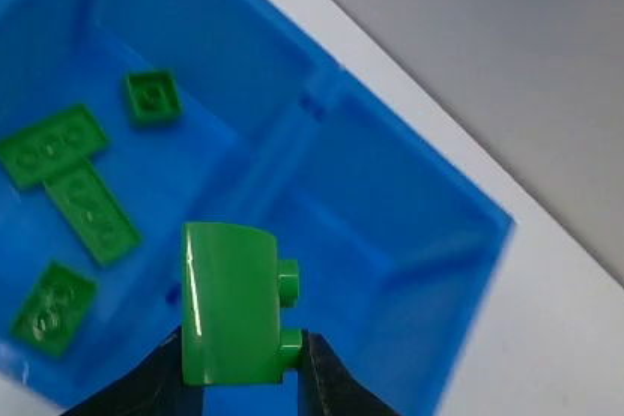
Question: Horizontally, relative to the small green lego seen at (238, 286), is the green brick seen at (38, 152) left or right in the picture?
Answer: left

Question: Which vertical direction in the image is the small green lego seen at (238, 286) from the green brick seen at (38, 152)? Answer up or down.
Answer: down

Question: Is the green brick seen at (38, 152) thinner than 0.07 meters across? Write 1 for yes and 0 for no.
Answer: 1

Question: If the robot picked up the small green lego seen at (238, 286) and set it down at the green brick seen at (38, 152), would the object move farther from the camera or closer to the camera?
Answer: farther

